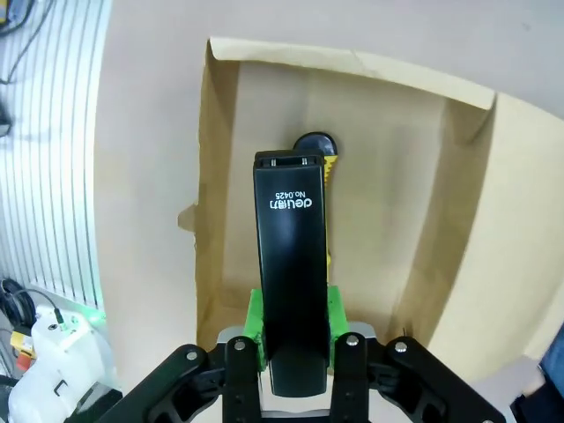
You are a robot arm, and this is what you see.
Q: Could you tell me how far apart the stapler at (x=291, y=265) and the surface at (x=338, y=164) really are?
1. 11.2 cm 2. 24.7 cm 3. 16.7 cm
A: 3.
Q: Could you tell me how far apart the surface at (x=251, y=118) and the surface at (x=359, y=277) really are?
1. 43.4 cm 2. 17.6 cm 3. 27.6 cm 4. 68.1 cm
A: 2.
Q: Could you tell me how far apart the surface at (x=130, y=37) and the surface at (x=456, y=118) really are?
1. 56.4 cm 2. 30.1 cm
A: 2.
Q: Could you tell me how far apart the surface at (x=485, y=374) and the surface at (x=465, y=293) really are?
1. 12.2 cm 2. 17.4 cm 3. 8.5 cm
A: 1.
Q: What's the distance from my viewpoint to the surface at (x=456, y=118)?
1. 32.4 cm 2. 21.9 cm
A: 2.
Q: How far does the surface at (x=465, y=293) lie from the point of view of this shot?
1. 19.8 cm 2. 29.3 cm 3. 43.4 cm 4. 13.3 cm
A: 1.
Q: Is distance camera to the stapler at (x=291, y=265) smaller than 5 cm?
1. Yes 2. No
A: 2.
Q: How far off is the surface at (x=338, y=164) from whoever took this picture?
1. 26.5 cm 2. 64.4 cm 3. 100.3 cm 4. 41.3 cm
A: 1.
